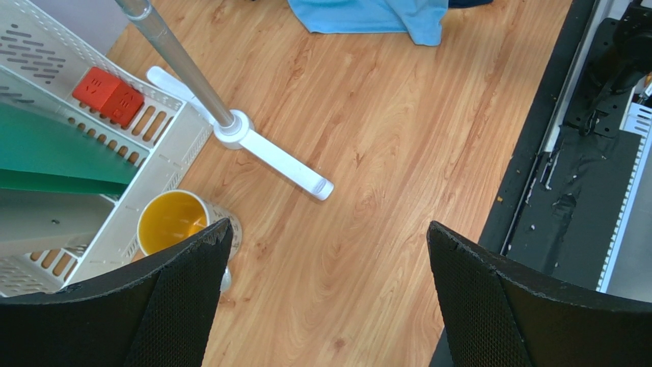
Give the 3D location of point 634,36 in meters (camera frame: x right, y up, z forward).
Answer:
(0.363, 0.179, 0.392)

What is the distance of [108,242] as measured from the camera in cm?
43.3

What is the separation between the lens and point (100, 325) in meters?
0.064

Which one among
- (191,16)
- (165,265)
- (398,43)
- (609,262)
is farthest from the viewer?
(191,16)

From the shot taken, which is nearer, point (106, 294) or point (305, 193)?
point (106, 294)

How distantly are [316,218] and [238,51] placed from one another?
0.324 meters

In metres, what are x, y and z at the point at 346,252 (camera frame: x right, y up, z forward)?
(0.022, -0.094, 0.471)

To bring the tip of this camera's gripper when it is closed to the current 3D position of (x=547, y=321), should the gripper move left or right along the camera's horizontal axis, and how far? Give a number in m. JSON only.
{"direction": "right", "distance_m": 0.045}

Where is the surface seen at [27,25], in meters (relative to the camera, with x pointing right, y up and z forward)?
(-0.419, 0.223, 0.454)

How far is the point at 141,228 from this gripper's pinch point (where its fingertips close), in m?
0.320

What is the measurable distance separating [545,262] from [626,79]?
0.910 feet

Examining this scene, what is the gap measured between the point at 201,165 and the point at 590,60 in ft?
2.041

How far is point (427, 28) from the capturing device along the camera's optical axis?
0.535 m

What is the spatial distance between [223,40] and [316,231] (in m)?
0.376

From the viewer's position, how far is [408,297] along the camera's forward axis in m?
0.449

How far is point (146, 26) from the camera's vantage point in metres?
0.292

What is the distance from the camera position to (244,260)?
0.480 m

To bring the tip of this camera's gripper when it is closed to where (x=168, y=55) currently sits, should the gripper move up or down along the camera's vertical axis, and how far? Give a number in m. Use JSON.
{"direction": "up", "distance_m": 0.151}

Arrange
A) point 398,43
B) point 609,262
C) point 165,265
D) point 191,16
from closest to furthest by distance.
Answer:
point 165,265 → point 609,262 → point 398,43 → point 191,16

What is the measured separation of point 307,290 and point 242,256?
0.354 feet

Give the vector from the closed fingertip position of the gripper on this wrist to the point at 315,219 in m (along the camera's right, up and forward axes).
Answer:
(-0.022, -0.030, 0.337)

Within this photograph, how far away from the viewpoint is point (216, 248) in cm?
12.9

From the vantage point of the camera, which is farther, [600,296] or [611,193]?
[611,193]

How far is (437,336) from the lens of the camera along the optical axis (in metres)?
0.434

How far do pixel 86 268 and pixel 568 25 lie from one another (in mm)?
801

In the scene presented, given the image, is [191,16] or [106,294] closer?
[106,294]

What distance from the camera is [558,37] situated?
532mm
